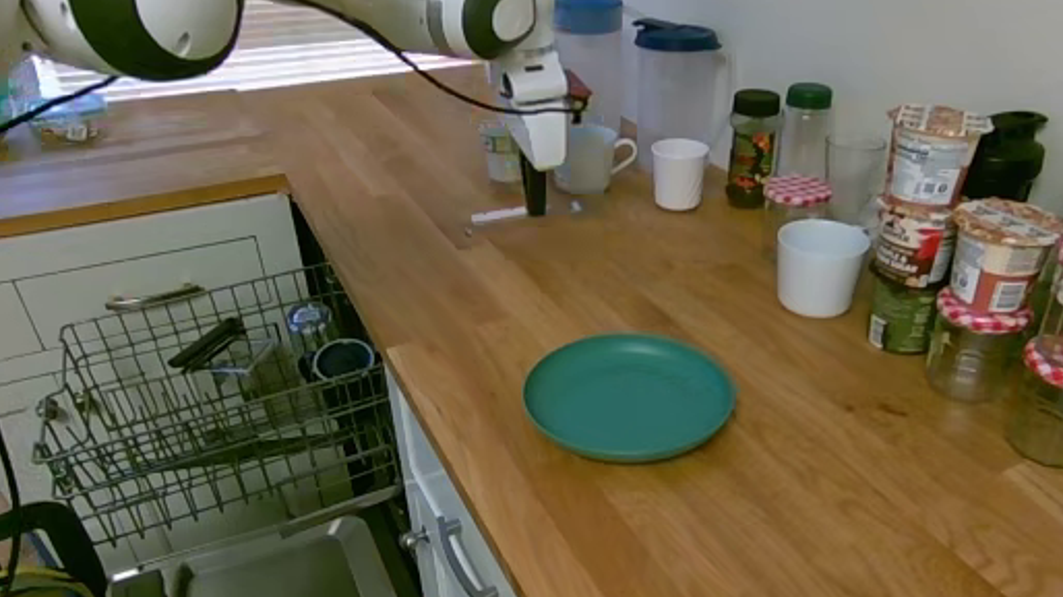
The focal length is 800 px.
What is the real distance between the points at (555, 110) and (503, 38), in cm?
10.4
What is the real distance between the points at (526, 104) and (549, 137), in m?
0.044
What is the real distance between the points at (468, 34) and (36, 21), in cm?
40.3
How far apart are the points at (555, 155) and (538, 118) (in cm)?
4.7
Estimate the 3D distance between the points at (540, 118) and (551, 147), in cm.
3.5
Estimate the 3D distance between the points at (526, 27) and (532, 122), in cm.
10.0
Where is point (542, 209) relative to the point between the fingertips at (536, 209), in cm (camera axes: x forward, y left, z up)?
-0.9, -0.9, -0.2
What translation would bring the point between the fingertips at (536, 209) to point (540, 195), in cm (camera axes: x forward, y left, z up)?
-2.6, -0.8, 1.4
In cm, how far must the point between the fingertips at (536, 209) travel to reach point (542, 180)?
5.2
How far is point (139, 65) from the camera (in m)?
0.488
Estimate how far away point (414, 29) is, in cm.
83.7
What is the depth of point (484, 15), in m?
0.804
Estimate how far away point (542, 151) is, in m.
0.920
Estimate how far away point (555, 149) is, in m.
0.923
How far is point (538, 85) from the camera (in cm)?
89.0
